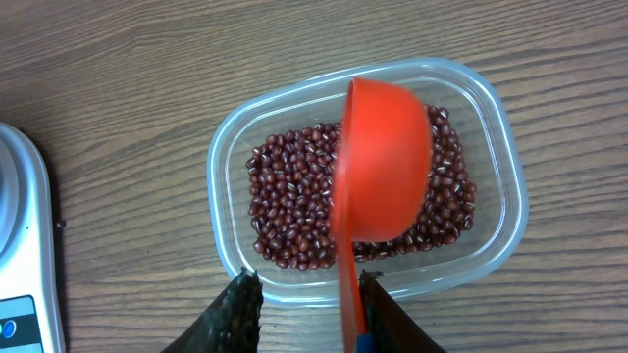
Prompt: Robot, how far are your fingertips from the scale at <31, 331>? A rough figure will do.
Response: The distance from the fingertips to the scale at <31, 331> is 28 centimeters.

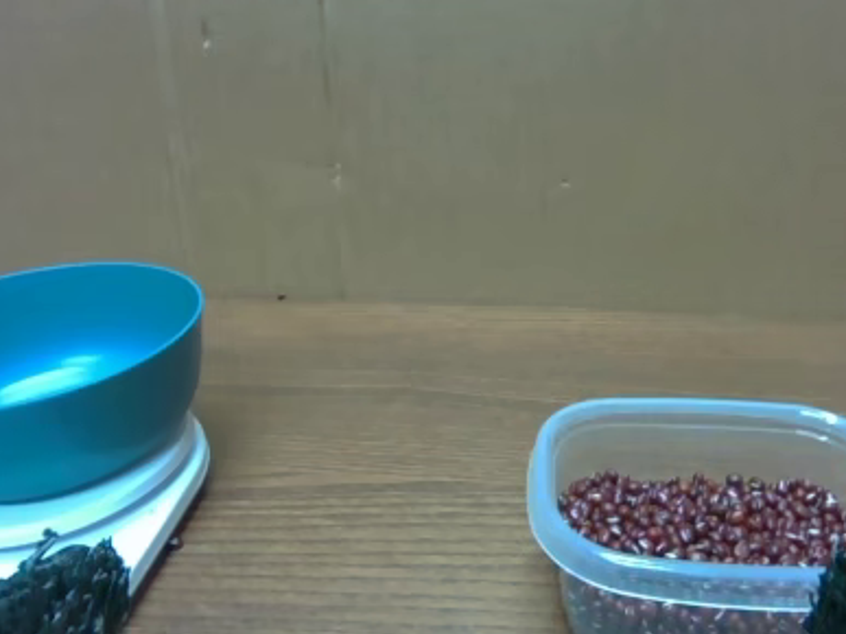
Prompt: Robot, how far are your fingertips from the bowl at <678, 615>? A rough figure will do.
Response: The distance from the fingertips to the bowl at <678, 615> is 19 centimeters.

